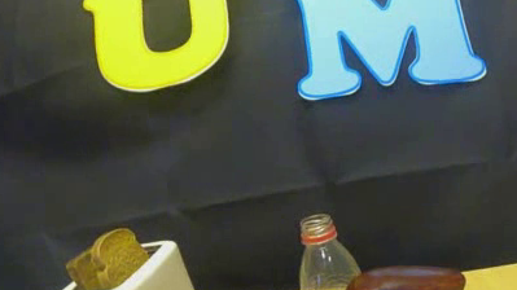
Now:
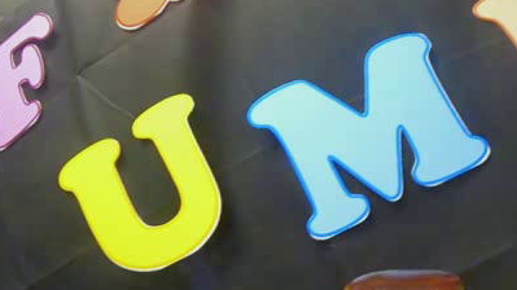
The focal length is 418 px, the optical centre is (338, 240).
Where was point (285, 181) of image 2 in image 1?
[293, 42]
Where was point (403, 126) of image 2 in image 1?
[415, 28]
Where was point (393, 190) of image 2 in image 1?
[387, 77]
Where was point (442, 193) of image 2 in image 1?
[430, 93]
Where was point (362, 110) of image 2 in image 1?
[383, 5]
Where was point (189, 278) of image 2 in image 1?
[169, 108]
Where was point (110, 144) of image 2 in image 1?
out of view
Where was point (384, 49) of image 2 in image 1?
out of view
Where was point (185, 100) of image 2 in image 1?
out of view
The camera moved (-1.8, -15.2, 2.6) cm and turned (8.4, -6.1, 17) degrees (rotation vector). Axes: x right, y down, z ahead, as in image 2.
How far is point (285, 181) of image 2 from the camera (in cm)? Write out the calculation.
In image 1: (293, 42)
Lens distortion: too large to triangulate
Depth by eye: about 71.5 cm
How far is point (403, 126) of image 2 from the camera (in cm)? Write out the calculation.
In image 1: (415, 28)
Lens distortion: too large to triangulate
Depth by eye: about 68.3 cm
